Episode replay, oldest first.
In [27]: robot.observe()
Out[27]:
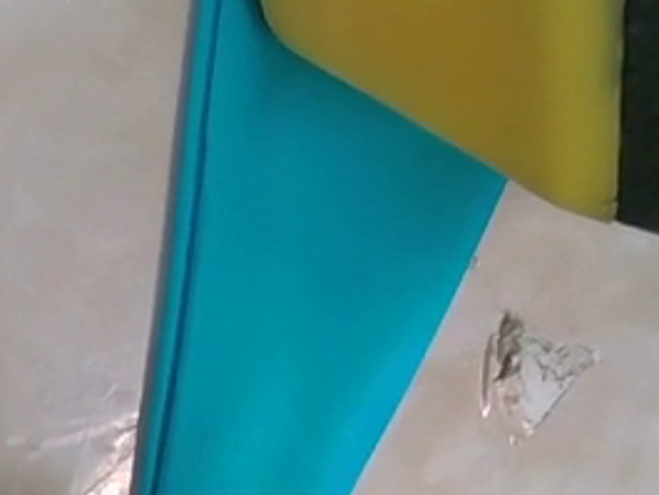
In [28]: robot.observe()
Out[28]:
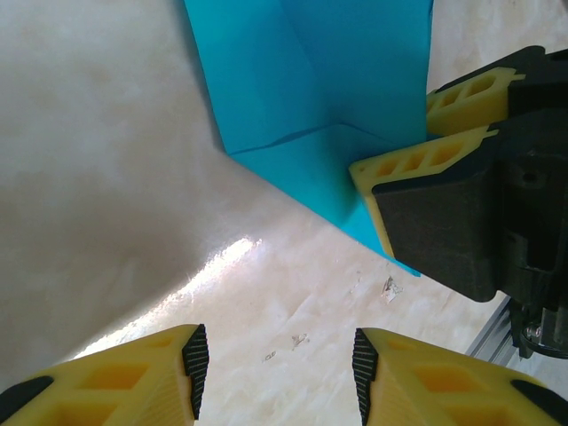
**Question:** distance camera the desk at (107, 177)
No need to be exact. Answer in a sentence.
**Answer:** It's 10 cm away.

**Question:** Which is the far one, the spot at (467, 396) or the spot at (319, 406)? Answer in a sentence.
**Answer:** The spot at (319, 406) is more distant.

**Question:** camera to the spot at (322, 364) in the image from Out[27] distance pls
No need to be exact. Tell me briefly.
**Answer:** 10 cm from the camera.

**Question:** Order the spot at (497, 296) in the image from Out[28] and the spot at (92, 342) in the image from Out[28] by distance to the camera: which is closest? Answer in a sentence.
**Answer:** It looks like the spot at (92, 342) in the image from Out[28] is nearer.

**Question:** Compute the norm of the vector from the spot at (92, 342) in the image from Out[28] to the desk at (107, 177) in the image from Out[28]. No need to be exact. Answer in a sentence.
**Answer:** It's about 5 cm.

